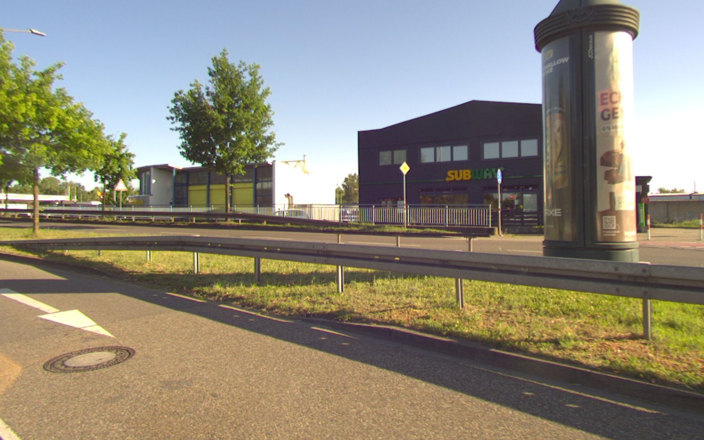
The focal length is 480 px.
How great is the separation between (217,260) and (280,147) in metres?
17.9

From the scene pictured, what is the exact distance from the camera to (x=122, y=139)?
1389 inches

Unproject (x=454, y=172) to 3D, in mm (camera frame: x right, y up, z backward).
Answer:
(6899, 3100, -31993)

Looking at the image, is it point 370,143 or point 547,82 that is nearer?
point 547,82

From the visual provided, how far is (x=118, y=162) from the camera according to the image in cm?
3433

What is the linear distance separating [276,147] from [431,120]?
11.1m

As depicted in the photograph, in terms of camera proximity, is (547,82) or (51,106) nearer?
(547,82)

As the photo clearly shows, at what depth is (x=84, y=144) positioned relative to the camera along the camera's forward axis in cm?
1958

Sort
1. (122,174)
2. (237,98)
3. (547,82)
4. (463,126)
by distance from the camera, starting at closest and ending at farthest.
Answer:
(547,82), (237,98), (463,126), (122,174)

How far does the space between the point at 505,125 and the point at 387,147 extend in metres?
8.55

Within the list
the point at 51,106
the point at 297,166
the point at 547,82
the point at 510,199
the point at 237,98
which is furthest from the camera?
the point at 297,166

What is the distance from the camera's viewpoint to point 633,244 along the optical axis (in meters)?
7.74

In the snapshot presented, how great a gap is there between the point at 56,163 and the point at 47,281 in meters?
11.2

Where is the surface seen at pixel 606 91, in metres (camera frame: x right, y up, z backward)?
(4.15, 2.04, -7.64)

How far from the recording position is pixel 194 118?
27104 mm

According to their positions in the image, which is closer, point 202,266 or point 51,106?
point 202,266

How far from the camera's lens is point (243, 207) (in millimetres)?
47649

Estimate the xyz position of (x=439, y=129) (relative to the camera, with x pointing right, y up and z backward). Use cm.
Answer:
(606, 605, -3269)

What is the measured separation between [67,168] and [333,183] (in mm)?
36121

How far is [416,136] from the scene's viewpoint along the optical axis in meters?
33.5

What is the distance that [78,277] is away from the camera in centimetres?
1015

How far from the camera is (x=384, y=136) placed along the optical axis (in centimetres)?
3486

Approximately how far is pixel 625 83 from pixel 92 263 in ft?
37.5
